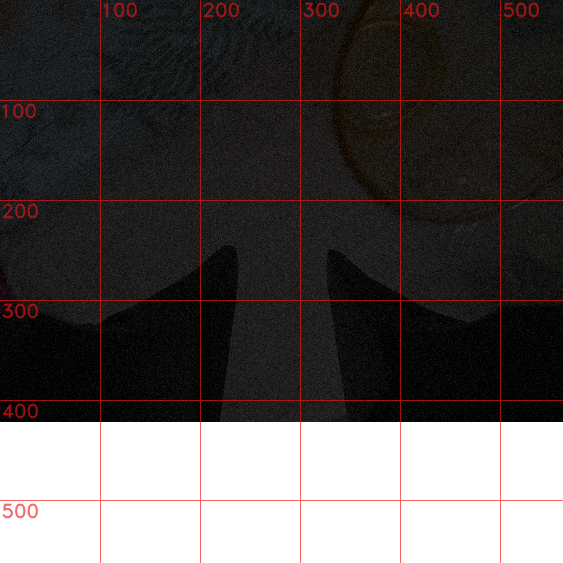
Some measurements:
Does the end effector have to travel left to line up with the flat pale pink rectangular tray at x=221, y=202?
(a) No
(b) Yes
(b)
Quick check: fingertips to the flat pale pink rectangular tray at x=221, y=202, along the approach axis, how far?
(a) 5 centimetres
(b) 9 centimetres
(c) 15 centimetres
(a)
